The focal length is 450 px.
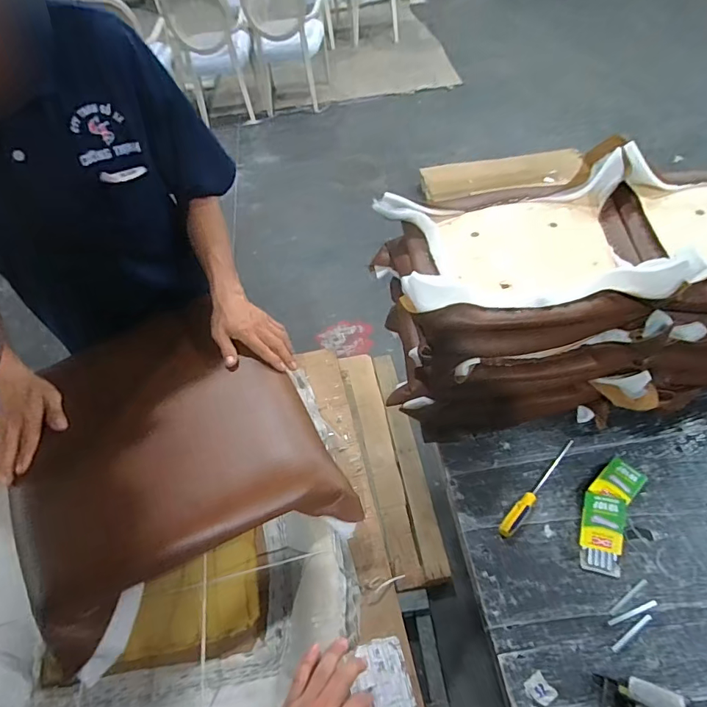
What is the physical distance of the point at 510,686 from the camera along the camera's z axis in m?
0.75

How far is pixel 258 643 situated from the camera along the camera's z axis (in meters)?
0.58

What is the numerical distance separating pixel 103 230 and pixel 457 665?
4.994ft

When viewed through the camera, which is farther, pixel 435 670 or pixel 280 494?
pixel 435 670

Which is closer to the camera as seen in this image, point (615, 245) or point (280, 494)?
point (280, 494)

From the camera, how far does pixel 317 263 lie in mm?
2547

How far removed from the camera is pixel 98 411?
2.294 feet

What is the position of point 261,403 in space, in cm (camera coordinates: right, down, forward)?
(-14.5, 8.1, 70.2)

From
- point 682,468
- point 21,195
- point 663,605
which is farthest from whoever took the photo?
point 682,468

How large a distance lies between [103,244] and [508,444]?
90.5 centimetres

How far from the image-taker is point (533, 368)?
3.111 feet

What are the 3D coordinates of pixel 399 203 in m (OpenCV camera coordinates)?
(0.108, -0.347, 1.097)

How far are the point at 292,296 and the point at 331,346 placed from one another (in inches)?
15.77

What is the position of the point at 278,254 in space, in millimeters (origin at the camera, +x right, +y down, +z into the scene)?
(-418, -536, 2553)

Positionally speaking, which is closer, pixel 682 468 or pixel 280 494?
pixel 280 494

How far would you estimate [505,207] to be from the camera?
43.39 inches

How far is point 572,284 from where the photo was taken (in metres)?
0.88

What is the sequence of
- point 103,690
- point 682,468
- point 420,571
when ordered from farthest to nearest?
point 420,571, point 682,468, point 103,690

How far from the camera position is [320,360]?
874 millimetres

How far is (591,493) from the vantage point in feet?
2.98

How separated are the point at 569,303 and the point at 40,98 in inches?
34.17

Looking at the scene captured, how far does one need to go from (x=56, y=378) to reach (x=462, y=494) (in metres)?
0.82

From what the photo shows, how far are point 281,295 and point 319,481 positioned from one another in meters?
1.95
